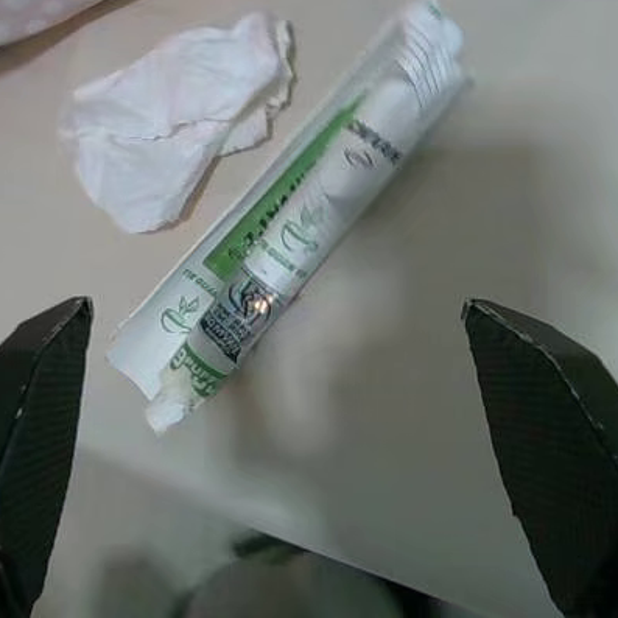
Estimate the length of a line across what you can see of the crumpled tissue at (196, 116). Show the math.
Physical size ≈ 8.1 cm
Edges: (80, 181), (291, 64)
Size in pixels = √((291 - 80)² + (181 - 64)²) = 241 px
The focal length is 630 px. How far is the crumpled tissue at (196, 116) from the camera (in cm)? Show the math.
Depth = focal length × physical size / size in pixels = 630 × 8.1 / 241 = 21.2 cm
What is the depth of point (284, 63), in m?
0.202
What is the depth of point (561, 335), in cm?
9.0
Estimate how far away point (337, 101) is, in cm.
17.2
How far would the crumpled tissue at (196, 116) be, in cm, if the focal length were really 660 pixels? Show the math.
Depth = focal length × physical size / size in pixels = 660 × 8.1 / 241 = 22.2 cm
